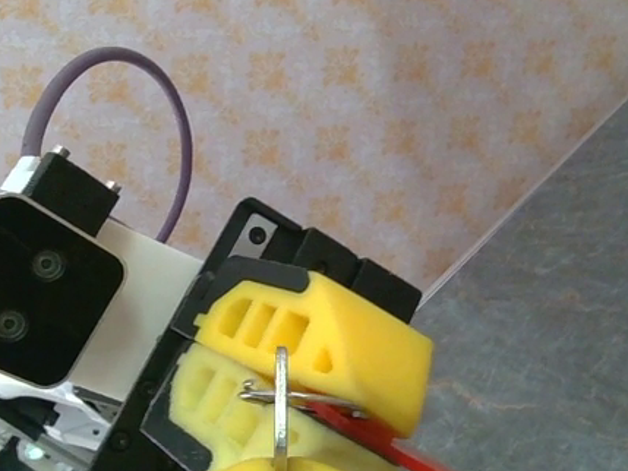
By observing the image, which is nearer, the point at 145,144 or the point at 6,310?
the point at 6,310

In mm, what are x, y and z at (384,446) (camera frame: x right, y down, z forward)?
(13, 38, 101)

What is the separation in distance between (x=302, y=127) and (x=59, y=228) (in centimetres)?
60.4

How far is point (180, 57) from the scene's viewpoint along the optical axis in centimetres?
67.5

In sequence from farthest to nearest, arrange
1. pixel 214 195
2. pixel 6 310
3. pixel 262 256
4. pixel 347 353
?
pixel 214 195
pixel 262 256
pixel 6 310
pixel 347 353

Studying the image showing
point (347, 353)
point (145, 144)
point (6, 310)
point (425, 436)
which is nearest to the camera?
point (347, 353)

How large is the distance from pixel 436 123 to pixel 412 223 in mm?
139

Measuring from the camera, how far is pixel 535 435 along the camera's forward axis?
0.520 m

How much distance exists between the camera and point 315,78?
0.725 meters

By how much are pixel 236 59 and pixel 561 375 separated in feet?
1.630

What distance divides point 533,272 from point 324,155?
29.5 cm

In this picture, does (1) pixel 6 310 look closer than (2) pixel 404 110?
Yes

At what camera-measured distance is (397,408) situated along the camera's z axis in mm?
105

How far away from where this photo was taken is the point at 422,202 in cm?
81.7

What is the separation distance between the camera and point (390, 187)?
79.7cm

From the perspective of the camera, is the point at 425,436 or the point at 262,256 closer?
the point at 262,256

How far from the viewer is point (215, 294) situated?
0.516 feet

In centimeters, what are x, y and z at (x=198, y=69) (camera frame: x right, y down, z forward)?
(-13.8, -19.6, 68.4)

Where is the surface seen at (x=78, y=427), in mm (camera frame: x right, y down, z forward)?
(-200, 163, 464)

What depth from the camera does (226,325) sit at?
0.144 metres

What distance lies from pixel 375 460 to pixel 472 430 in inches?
20.23

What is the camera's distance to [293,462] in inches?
3.34

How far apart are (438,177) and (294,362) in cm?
72.6
